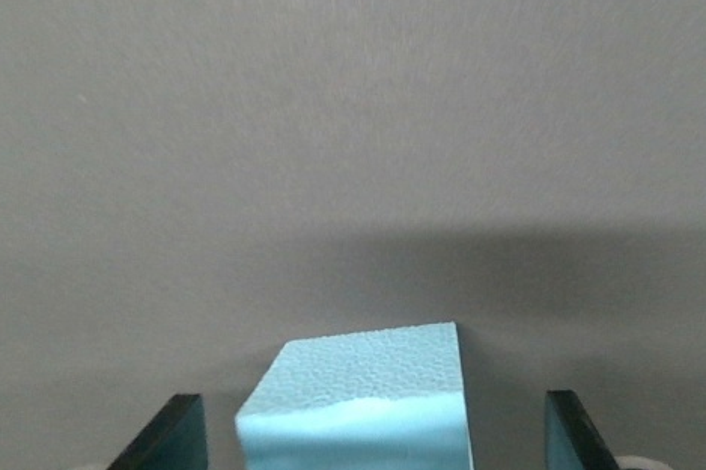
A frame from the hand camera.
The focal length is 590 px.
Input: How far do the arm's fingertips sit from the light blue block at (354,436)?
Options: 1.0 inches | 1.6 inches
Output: 1.0 inches
